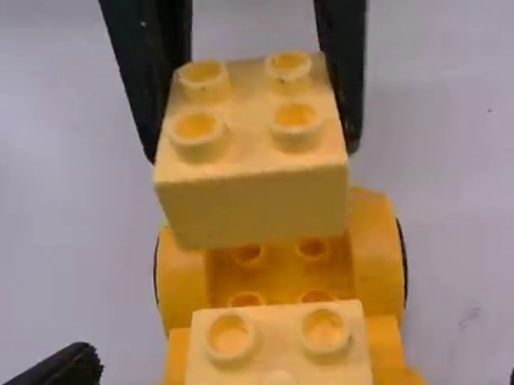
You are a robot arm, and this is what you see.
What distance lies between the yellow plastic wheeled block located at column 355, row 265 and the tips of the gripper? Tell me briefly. About 24 millimeters.
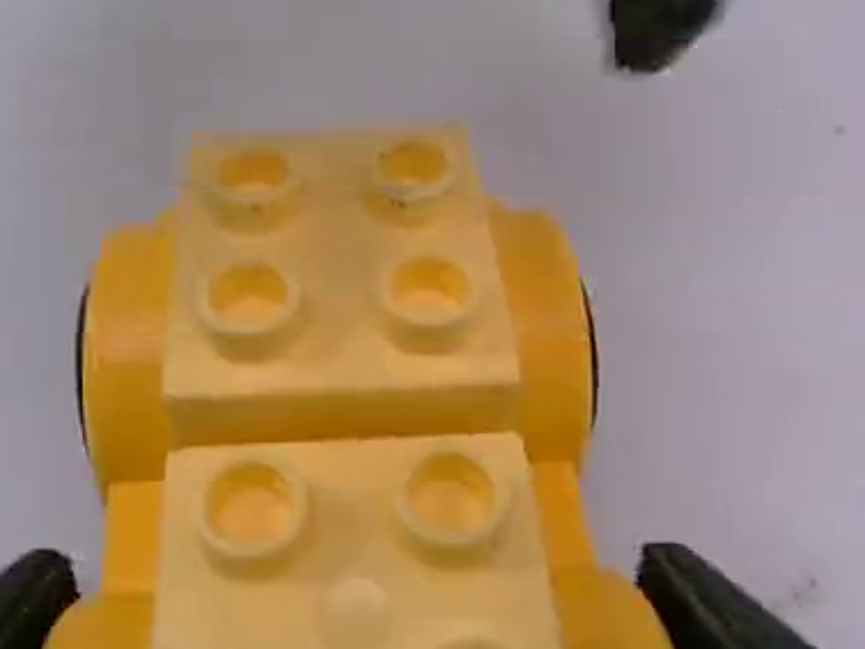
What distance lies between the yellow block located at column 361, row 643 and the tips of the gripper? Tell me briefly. About 30 millimeters.
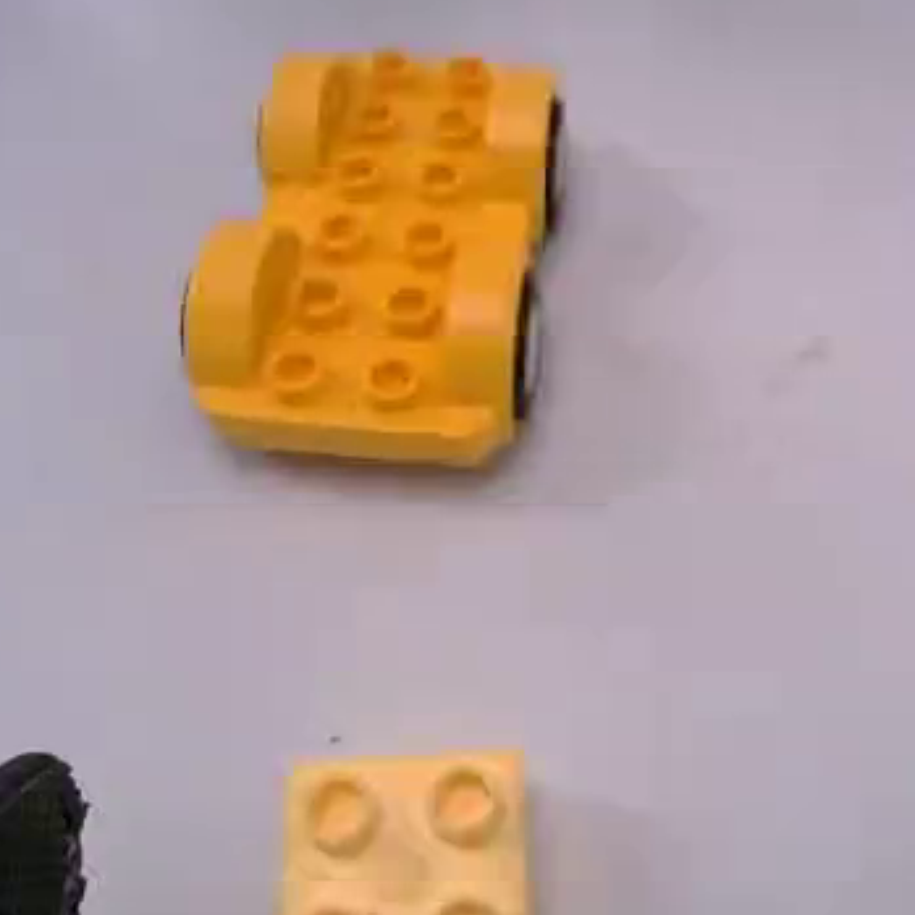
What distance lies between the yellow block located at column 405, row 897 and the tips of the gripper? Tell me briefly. About 47 millimeters.
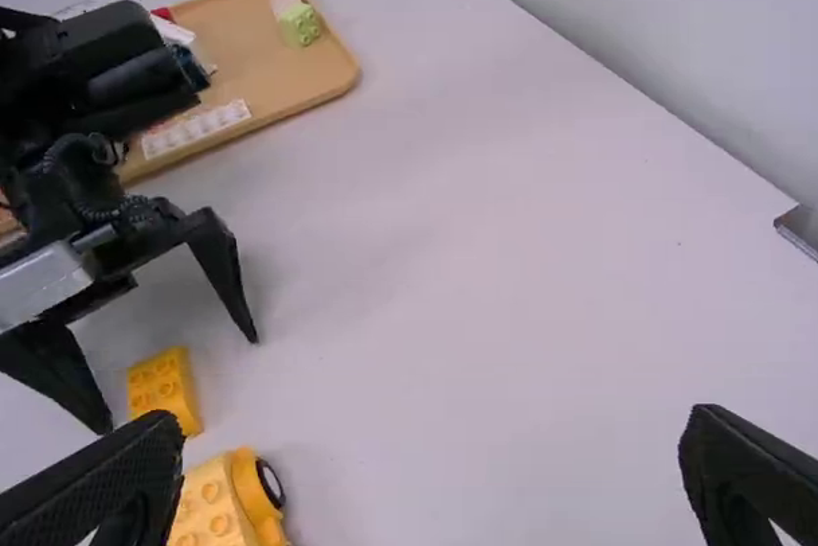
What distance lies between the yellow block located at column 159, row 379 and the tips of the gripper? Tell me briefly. About 277 millimeters.
